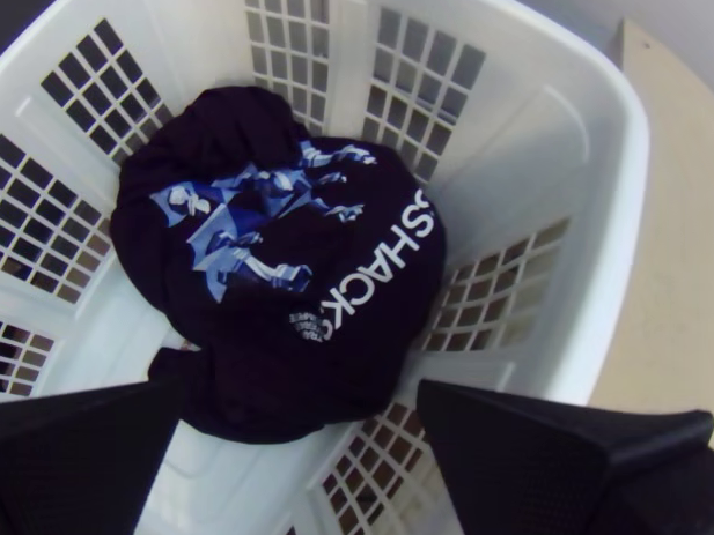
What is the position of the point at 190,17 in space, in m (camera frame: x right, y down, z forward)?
(-0.143, -0.235, 0.292)

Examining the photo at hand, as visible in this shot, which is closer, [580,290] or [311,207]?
[580,290]

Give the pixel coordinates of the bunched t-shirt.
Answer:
(269,316)

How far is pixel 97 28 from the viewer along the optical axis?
24.1 cm

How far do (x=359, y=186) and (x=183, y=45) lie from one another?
0.734ft

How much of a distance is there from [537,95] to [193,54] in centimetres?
30.9

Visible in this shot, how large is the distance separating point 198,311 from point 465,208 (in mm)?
242

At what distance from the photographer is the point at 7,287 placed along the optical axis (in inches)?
10.22

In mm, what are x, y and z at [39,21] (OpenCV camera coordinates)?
(-240, -206, 196)

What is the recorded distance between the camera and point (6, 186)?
0.23 m

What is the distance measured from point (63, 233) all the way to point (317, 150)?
26.3 centimetres

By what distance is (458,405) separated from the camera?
0.290 feet

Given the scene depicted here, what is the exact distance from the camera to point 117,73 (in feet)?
0.94

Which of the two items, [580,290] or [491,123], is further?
[491,123]

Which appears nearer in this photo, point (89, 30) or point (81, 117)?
point (89, 30)

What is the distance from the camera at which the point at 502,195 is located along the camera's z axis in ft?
0.97

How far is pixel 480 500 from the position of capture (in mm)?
74

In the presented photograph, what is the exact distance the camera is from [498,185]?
0.974ft
